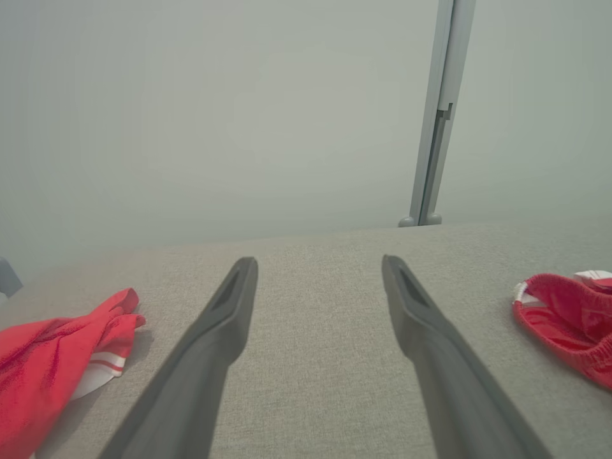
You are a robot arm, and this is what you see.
Q: Less than 0.1 m from the camera: is that where pixel column 88, row 318 is?
A: No
Q: need distance pixel column 164, row 173 to pixel column 123, row 344
[meters]
A: 0.48 m
Q: Does pixel column 547, row 294 lie farther from the camera than pixel column 249, row 101?
A: No
